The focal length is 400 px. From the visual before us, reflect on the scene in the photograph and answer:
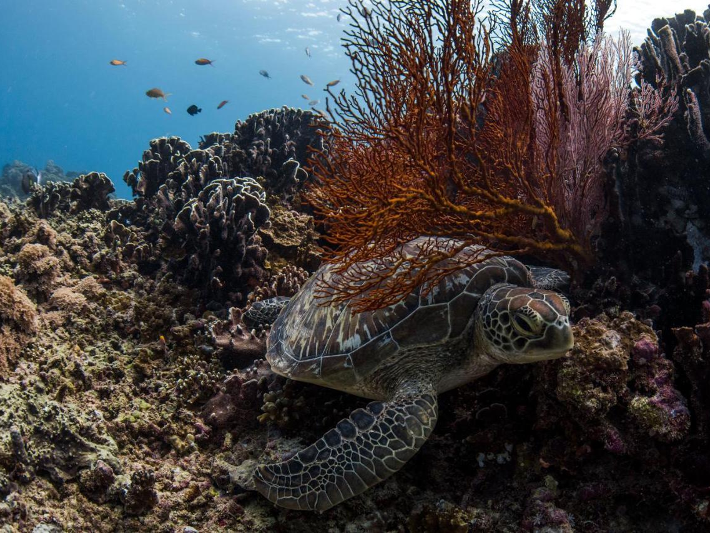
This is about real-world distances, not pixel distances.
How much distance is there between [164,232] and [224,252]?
3.83ft

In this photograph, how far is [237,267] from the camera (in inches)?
186

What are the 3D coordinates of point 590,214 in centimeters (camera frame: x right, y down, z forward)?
(221, -49, 366)

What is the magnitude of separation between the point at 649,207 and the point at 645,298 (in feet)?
3.09

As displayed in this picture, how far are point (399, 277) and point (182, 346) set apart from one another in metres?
2.51

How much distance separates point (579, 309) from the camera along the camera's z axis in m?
2.92

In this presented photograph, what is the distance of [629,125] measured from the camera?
3779 mm

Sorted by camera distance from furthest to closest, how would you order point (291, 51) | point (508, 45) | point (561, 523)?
point (291, 51), point (508, 45), point (561, 523)

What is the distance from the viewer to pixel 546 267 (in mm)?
4009

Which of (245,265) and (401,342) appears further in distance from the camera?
(245,265)

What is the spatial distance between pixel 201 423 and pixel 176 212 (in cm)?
351

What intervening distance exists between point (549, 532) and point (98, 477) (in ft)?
8.70

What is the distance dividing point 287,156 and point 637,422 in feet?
21.0

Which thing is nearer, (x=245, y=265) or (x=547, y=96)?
(x=547, y=96)

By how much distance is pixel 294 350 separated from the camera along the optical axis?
10.2 feet

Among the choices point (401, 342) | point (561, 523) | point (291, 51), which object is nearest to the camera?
point (561, 523)

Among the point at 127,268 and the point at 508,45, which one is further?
the point at 127,268

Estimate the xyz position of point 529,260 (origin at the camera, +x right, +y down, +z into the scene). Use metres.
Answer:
(1.97, -0.07, 4.42)

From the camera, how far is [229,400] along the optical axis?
335cm

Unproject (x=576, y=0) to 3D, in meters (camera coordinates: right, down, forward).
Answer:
(1.90, -2.27, 3.33)

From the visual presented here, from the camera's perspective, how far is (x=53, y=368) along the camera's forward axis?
3.21 meters

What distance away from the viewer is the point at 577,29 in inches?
136

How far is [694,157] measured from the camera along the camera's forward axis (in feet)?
11.5
